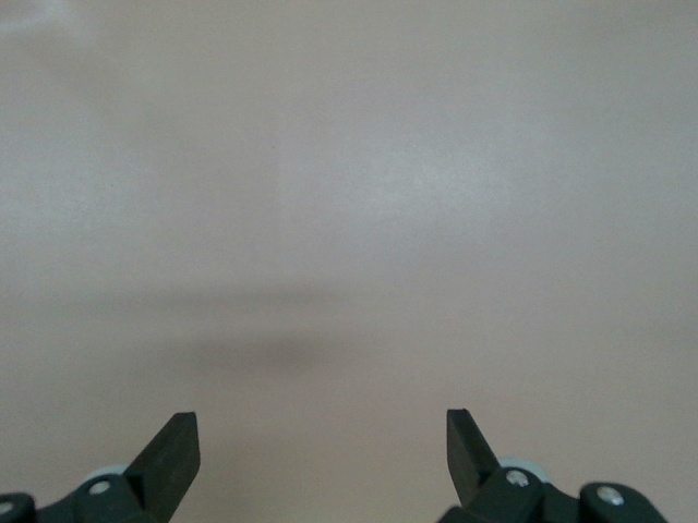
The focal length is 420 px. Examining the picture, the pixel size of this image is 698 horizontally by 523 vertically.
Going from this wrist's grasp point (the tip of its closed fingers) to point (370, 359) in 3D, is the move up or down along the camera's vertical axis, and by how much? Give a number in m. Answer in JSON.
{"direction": "down", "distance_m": 0.083}

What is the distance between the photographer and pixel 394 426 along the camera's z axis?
2.099 feet

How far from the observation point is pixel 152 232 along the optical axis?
2.022 ft

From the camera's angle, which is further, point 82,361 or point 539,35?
point 82,361

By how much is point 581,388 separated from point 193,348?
1.928 feet

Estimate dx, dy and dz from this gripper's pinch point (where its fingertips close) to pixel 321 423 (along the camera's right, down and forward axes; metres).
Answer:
(-0.036, 0.184, 0.477)

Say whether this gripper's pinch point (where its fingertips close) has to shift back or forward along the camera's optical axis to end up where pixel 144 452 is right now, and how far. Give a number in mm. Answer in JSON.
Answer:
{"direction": "back", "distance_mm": 43}

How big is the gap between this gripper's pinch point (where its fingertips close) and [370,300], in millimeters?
460

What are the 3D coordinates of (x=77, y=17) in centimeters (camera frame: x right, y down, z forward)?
(-38.6, -34.6, 58.9)

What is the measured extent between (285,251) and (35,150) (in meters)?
0.391

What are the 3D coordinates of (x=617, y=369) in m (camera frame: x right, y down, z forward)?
(0.400, 0.160, 0.628)

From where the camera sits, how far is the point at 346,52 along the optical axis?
58.9 cm

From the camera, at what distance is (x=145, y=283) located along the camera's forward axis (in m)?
0.623

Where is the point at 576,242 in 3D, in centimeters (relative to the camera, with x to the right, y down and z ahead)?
(32.7, -3.0, 61.1)

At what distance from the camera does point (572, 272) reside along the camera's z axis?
615 mm

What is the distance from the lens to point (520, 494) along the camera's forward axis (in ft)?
0.324

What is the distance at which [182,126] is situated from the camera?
60.2 cm

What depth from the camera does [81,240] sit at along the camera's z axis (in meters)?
0.619

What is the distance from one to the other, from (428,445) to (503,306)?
240mm

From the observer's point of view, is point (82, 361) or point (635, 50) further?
point (82, 361)

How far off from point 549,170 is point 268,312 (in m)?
0.455

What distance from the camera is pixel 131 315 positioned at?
0.628 metres

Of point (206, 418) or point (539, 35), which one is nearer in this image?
point (539, 35)

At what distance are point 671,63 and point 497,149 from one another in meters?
0.266

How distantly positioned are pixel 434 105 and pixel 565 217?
249 mm
